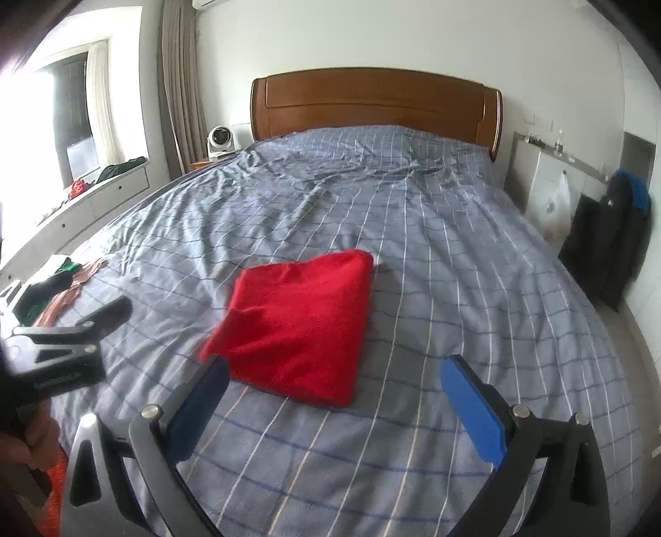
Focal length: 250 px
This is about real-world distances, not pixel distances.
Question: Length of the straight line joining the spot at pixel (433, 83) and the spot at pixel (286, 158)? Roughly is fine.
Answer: 112 centimetres

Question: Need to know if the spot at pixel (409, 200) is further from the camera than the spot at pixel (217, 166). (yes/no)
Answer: no

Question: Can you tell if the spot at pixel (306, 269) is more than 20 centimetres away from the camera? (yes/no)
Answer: yes

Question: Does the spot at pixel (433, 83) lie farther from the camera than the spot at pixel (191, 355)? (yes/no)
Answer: yes

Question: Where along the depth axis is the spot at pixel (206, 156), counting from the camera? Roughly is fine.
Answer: 202 centimetres

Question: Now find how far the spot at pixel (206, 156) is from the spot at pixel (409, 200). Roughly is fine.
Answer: 220 centimetres

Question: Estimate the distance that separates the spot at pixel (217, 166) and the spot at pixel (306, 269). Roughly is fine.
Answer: 115 centimetres

